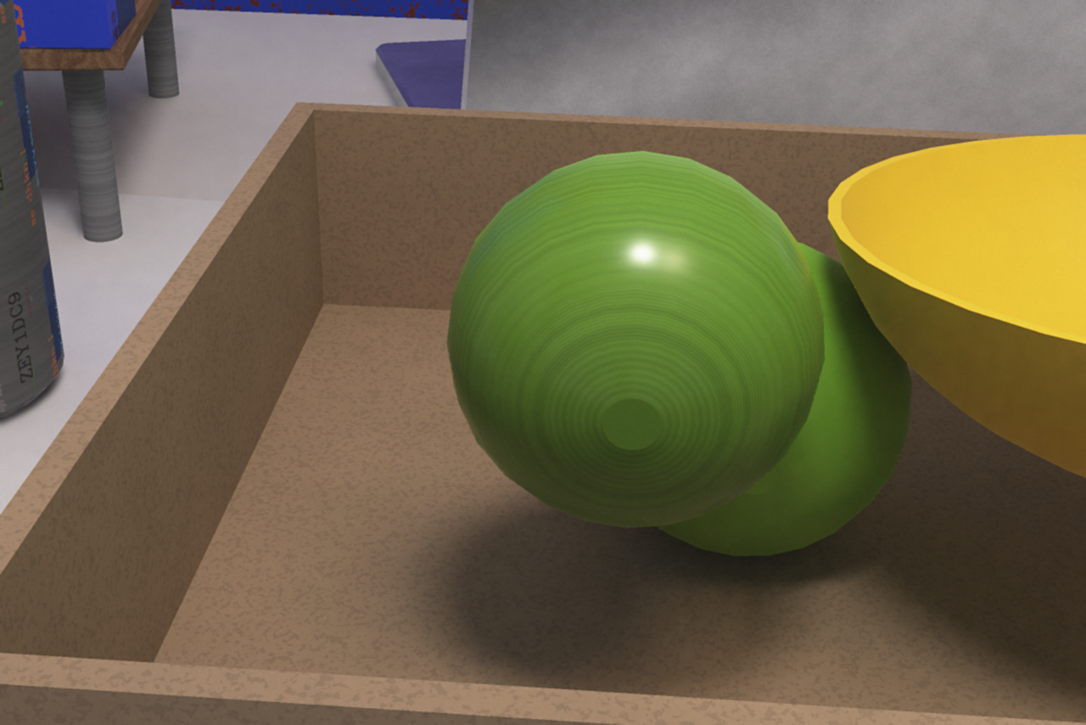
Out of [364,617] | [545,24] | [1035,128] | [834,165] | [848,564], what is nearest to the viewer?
[364,617]

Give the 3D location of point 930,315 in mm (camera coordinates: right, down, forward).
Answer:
(79, -10, 300)

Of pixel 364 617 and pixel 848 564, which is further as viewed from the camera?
pixel 848 564

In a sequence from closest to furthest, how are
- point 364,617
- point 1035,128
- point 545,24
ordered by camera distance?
point 364,617 < point 545,24 < point 1035,128

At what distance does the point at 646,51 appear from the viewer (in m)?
0.58

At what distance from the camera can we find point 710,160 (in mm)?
490

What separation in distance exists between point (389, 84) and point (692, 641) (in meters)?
0.46

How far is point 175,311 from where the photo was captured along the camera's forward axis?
13.89 inches

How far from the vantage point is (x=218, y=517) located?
0.40 meters

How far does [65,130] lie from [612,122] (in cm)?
32.7

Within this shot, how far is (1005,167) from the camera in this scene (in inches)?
16.50

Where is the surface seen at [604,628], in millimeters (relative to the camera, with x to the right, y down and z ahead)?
(15, 66, 364)

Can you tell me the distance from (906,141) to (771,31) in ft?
0.40

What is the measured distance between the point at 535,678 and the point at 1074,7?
414mm

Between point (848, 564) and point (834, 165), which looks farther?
point (834, 165)

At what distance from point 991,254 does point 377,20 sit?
21.81 inches

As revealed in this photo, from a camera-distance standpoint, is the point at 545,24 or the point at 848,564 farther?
the point at 545,24

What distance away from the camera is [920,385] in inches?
18.92

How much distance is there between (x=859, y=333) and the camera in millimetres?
354

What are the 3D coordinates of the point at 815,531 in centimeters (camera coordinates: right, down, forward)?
(6.8, 4.2, 36.6)

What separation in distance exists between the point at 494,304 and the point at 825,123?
37.5 cm

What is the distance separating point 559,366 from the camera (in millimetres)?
279

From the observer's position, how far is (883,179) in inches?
15.42
